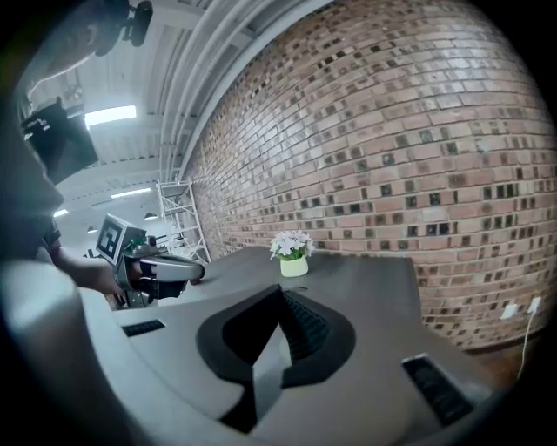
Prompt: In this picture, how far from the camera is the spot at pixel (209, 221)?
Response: Approx. 76.3 inches.

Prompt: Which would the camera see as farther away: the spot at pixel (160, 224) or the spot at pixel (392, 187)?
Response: The spot at pixel (160, 224).

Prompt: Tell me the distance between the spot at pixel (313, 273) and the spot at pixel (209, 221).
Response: Approx. 73.7 inches.

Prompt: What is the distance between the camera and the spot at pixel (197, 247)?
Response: Approx. 91.2 inches.

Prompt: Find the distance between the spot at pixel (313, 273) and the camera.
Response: Approx. 21.7 inches.

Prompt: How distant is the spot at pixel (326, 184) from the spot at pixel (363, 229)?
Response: Approx. 10.9 inches.

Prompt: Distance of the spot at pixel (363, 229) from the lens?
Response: Approx. 21.3 inches.

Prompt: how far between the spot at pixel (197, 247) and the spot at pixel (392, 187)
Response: Approx. 112.7 inches.

